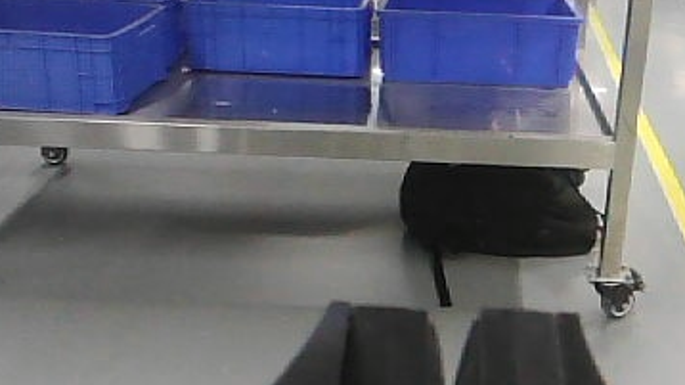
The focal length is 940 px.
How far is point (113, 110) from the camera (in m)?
1.832
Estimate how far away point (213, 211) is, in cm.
229.7
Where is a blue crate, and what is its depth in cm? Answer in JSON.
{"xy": [247, 25], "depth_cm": 211.6}
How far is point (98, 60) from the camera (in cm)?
180.9
